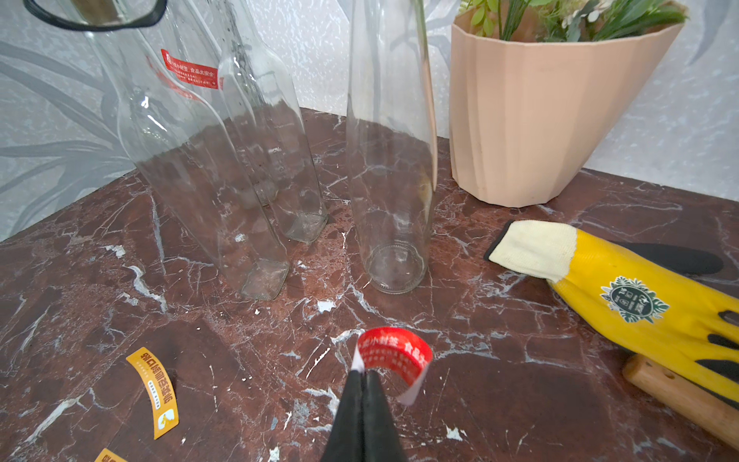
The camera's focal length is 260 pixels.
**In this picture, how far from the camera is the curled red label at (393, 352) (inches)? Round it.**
4 inches.

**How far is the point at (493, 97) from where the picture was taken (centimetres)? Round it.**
26 centimetres.

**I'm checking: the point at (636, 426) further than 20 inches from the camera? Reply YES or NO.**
NO.

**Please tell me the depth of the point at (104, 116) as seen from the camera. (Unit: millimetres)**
533 millimetres.

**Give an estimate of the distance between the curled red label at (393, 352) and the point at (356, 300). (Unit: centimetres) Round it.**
18 centimetres.

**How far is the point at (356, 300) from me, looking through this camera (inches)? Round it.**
11 inches.

